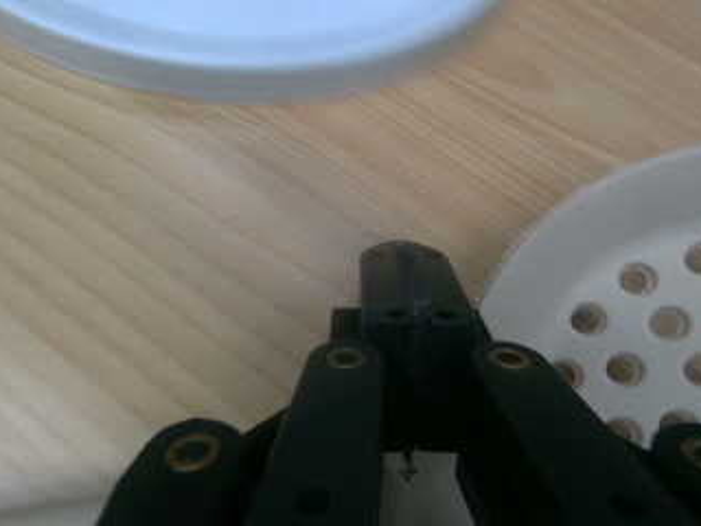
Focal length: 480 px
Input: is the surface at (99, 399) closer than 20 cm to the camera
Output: yes
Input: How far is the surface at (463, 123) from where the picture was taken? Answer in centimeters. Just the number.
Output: 14.1
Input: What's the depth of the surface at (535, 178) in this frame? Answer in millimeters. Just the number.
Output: 137
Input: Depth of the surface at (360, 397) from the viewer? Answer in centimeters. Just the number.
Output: 6.4
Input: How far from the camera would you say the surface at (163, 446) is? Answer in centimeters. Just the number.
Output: 5.9
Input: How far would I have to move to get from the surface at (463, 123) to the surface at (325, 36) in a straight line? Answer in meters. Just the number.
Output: 0.047
